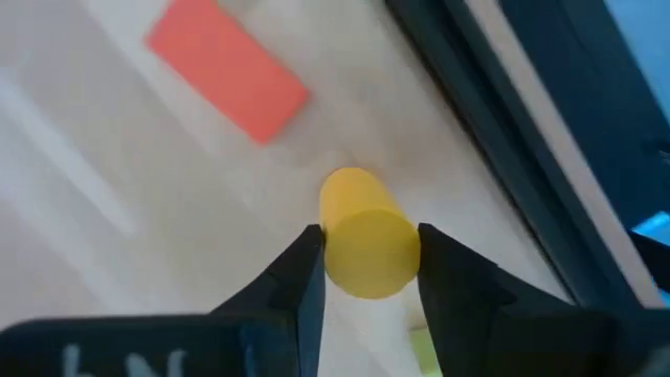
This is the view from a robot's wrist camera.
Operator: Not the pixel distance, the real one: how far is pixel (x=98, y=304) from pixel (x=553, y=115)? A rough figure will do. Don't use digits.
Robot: Two hundred twenty-seven millimetres.
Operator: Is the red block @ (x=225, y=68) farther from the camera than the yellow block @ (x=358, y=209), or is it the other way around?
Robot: The red block.
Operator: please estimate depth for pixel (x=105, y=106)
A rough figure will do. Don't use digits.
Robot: One hundred forty-eight millimetres.
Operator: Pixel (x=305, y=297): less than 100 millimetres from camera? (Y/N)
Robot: Y.
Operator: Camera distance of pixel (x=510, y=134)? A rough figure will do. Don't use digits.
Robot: One hundred thirty-six millimetres.
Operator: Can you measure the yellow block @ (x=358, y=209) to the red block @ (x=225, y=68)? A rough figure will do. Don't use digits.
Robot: Seventy-eight millimetres.
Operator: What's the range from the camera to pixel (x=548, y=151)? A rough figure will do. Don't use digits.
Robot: One hundred thirty-four millimetres.
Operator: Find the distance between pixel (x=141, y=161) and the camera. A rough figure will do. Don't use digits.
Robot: One hundred fifty-four millimetres.
